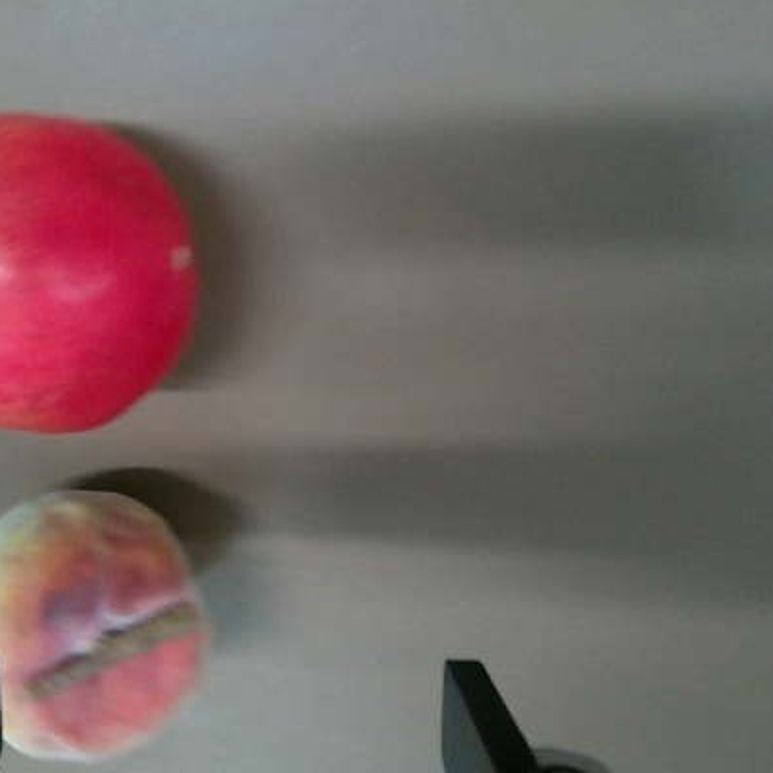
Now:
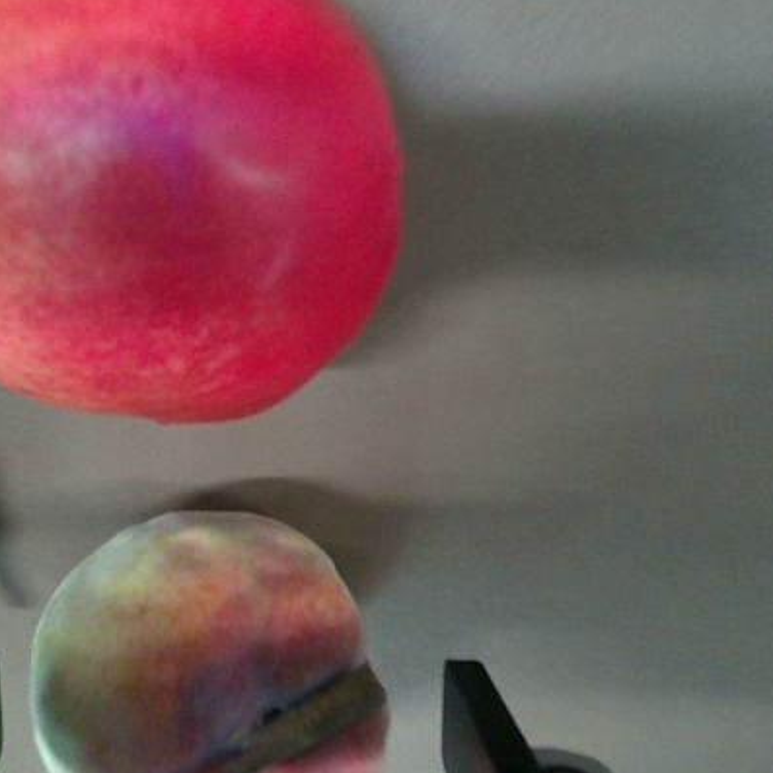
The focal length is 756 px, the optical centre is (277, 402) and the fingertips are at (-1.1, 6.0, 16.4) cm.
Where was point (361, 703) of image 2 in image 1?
[177, 627]
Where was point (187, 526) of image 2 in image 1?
[64, 501]
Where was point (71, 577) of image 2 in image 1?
out of view
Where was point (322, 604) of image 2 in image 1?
[152, 558]
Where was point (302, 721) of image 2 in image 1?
[132, 637]
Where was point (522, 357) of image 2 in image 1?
[306, 388]
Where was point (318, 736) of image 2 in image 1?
[143, 649]
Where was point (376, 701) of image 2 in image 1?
[192, 627]
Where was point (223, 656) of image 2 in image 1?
[76, 590]
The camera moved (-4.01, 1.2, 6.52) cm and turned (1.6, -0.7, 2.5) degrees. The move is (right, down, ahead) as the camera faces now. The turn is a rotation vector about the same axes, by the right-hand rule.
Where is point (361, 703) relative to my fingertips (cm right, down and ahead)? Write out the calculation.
Match in image 1: (177, 627)
Lens distortion: small
With the camera's turn undone = (177, 627) rotated by (-1.6, 0.7, -2.5) degrees = (196, 654)
Disparity in x = 196 − 361 = -165 px
Pixels from centre = 196 − 277 = -81 px
Depth = (focal length × move right − pixels from centre × move ahead) / disparity = (756 × (-4.01) − (-81) × 6.52) / (-165) = (-3031.56 − (-528.12)) / (-165) = -2503.44 / (-165) = 15.2 cm
Right of the camera = (x − centre x) × depth / focal length = (361 − 277) × 15.2 / 756 = 1.7 cm
Down from the camera = (y − centre y) × depth / focal length = (703 − 402) × 15.2 / 756 = 6.1 cm
Offset = (right, down, depth) − fingertips = (1.7, 6.1, 15.2) − (-1.1, 6.0, 16.4) = (2.8, 0.1, -1.2) cm
Between the fingers? maybe
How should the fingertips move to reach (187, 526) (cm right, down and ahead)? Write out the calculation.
Match in image 1: (64, 501)
Lens distortion: small
With the camera's turn undone = (64, 501) rotated by (-1.6, 0.7, -2.5) degrees = (78, 531)
Disparity in x = 78 − 187 = -109 px
Pixels from centre = 78 − 277 = -199 px
Depth = (focal length × move right − pixels from centre × move ahead) / disparity = (756 × (-4.01) − (-199) × 6.52) / (-109) = (-3031.56 − (-1297.48)) / (-109) = -1734.08 / (-109) = 15.9 cm
Right of the camera = (x − centre x) × depth / focal length = (187 − 277) × 15.9 / 756 = -1.9 cm
Down from the camera = (y − centre y) × depth / focal length = (526 − 402) × 15.9 / 756 = 2.6 cm
Offset = (right, down, depth) − fingertips = (-1.9, 2.6, 15.9) − (-1.1, 6.0, 16.4) = (-0.8, -3.4, -0.5) cm
Between the fingers? no
